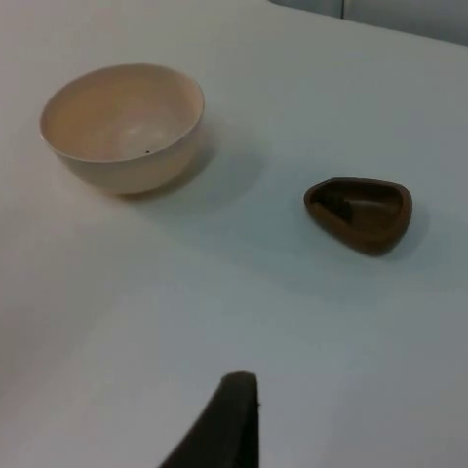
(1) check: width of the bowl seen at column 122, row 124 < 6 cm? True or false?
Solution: false
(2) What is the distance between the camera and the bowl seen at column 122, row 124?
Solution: 61.0 cm
